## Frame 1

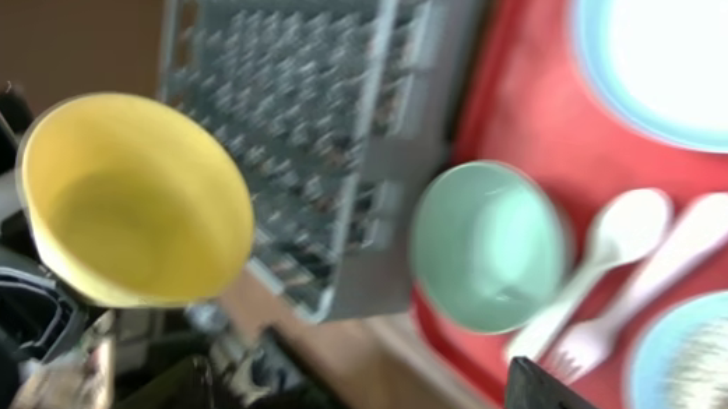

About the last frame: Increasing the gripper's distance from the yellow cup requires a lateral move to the right.
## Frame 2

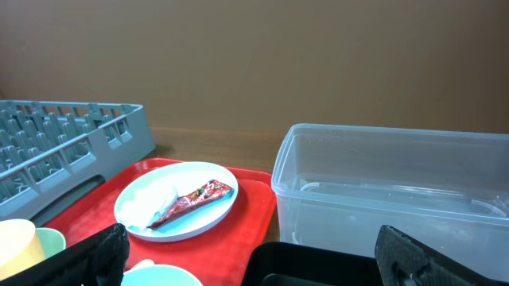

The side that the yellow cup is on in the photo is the left.
